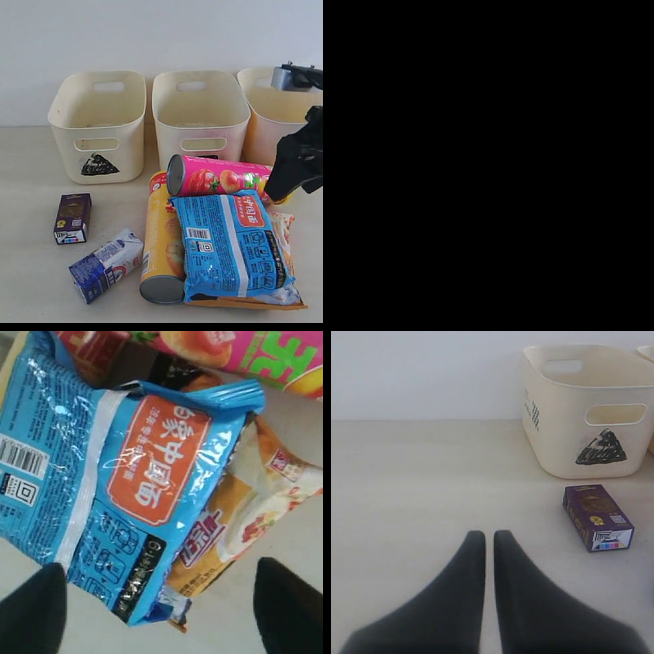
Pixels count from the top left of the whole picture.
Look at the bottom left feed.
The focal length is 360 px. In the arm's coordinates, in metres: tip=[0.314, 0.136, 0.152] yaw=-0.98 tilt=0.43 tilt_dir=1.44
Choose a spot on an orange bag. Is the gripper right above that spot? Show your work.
Orange bag: pixel (255, 512)
Spot straight below the gripper: (205, 536)
Offset right in the picture ≈ 0.026 m
Offset up in the picture ≈ 0.016 m
Picture right, in the arm's axes = (cos(yaw), sin(yaw)) = (cos(-0.98), sin(-0.98)) = (0.557, -0.830)
Picture up, in the arm's axes = (-sin(yaw), cos(yaw)) = (0.830, 0.557)
Move = offset right * picture right + offset up * picture up = 0.026 * (0.557, -0.830) + 0.016 * (0.830, 0.557) = (0.028, -0.013) m
New position = tip + move = (0.314, 0.136) + (0.028, -0.013) = (0.342, 0.123) m
Length of the move = sqrt(0.028^2 + (-0.013)^2) = 0.031 m
Lined up (within 0.02 m)? 0.031 >= 0.02, so no
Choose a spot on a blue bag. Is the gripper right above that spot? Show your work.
Blue bag: pixel (103, 482)
Spot straight below the gripper: (205, 536)
Offset right in the picture ≈ -0.052 m
Offset up in the picture ≈ 0.030 m
Picture right, in the arm's axes = (cos(yaw), sin(yaw)) = (cos(-0.98), sin(-0.98)) = (0.557, -0.830)
Picture up, in the arm's axes = (-sin(yaw), cos(yaw)) = (0.830, 0.557)
Move = offset right * picture right + offset up * picture up = -0.052 * (0.557, -0.830) + 0.030 * (0.830, 0.557) = (-0.004, 0.060) m
New position = tip + move = (0.314, 0.136) + (-0.004, 0.060) = (0.310, 0.196) m
Length of the move = sqrt((-0.004)^2 + 0.060^2) = 0.060 m
Lined up (within 0.02 m)? 0.060 >= 0.02, so no
